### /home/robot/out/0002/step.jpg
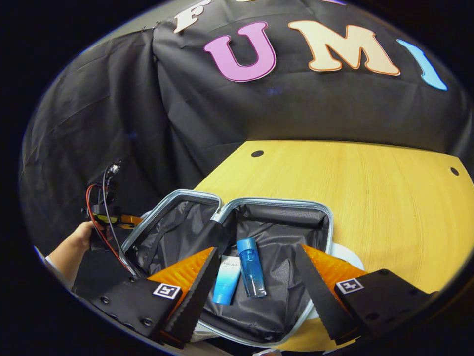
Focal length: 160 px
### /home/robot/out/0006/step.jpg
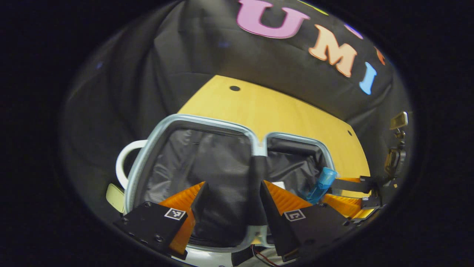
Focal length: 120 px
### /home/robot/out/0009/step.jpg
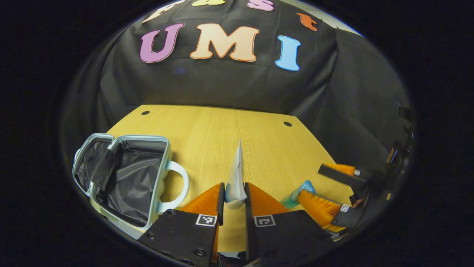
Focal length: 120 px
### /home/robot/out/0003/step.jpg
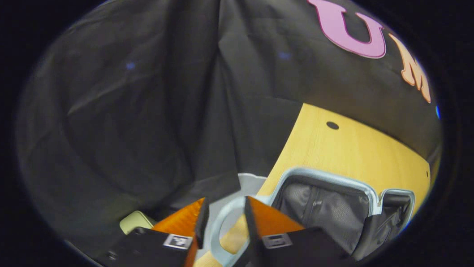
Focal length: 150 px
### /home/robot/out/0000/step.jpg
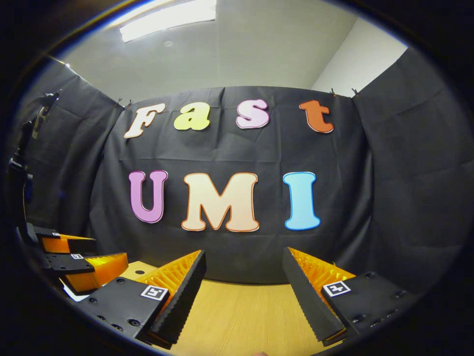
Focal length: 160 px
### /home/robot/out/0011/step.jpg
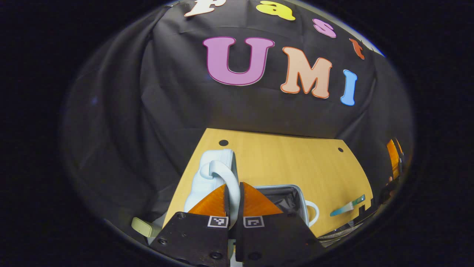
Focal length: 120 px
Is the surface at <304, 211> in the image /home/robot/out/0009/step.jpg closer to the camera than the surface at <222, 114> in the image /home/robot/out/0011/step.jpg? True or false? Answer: True
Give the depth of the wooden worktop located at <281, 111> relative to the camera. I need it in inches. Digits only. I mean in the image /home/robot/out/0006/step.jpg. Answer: 19.4
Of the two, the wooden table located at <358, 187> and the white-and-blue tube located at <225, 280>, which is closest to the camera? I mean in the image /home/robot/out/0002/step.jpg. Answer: white-and-blue tube
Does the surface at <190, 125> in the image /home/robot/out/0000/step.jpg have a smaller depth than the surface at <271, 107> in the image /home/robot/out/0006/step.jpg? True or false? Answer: False
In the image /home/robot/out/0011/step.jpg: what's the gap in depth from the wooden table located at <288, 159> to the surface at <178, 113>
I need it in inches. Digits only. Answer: 3.8
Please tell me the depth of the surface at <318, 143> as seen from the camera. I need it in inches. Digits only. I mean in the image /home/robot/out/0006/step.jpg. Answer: 11.6
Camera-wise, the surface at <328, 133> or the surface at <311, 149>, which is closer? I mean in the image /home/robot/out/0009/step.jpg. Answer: surface at <311, 149>
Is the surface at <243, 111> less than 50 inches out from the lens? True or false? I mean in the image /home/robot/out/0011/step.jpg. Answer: True
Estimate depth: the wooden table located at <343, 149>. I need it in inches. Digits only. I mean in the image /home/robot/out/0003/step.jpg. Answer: 13.8
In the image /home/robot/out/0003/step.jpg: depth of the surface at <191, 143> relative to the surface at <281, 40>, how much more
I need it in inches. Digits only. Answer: 8.7
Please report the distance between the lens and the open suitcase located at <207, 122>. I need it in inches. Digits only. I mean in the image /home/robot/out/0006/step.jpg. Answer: 10.6
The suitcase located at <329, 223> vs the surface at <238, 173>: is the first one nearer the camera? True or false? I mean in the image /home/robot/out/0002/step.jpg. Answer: True
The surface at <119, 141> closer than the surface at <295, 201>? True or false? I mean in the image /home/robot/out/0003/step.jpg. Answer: False
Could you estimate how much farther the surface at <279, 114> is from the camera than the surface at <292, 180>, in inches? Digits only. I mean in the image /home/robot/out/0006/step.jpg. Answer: 7.8
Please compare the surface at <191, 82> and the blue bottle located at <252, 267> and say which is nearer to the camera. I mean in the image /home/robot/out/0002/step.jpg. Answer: blue bottle located at <252, 267>
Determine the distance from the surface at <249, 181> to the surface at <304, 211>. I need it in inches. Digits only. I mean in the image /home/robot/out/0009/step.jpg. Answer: 10.1
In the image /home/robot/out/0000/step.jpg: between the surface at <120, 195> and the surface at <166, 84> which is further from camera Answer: surface at <166, 84>
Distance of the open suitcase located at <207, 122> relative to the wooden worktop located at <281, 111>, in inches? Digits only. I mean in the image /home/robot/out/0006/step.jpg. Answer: 14.2
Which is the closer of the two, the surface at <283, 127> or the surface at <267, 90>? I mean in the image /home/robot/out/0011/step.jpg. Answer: surface at <267, 90>
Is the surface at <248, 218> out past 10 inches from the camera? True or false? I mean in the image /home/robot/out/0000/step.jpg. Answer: True
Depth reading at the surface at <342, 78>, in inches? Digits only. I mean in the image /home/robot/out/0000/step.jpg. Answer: 43.5
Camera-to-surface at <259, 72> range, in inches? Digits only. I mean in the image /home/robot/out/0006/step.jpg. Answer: 21.1
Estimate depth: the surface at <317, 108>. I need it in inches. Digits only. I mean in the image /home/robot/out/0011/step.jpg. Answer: 23.3
